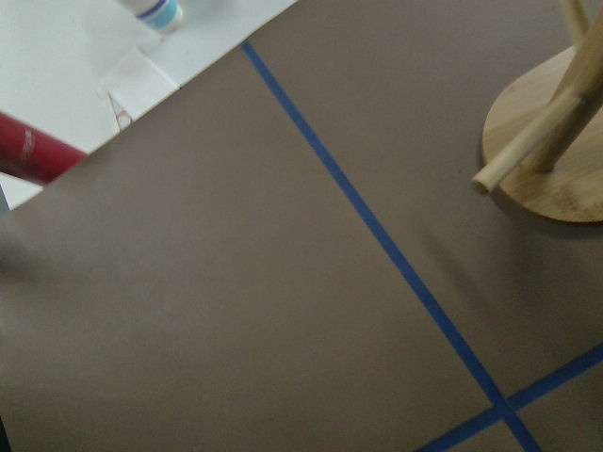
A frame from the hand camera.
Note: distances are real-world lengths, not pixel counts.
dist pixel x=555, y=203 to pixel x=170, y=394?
341 mm
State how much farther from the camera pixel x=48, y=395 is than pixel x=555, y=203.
90 mm
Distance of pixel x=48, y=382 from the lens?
408 mm
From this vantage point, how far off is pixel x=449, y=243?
340 mm
